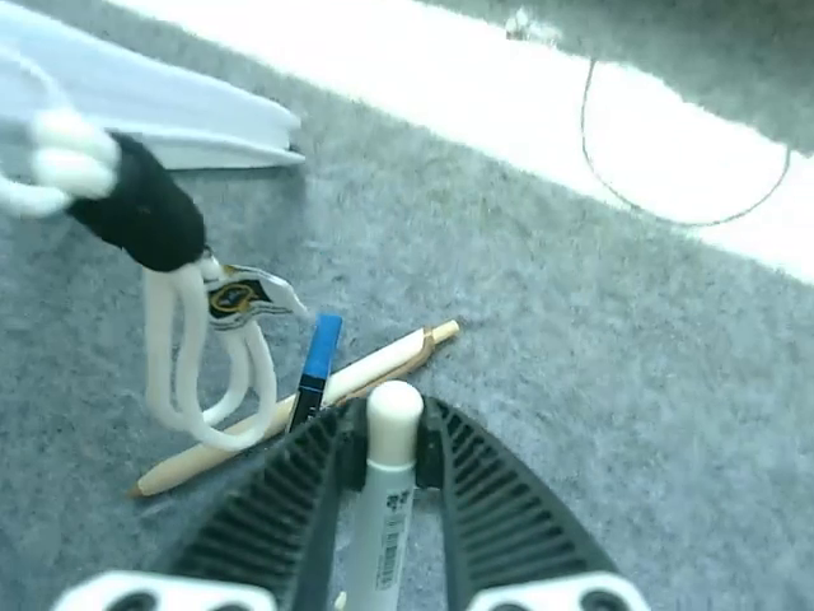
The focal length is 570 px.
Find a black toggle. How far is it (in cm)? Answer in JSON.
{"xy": [141, 210], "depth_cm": 13.6}
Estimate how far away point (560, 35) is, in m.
0.28
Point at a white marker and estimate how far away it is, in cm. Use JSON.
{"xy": [379, 522], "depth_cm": 12.7}
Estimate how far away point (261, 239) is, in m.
0.26
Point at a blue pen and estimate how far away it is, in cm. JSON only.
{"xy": [319, 363], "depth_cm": 22.2}
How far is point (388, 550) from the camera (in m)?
0.13
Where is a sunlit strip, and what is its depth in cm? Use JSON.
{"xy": [420, 65], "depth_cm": 28.2}
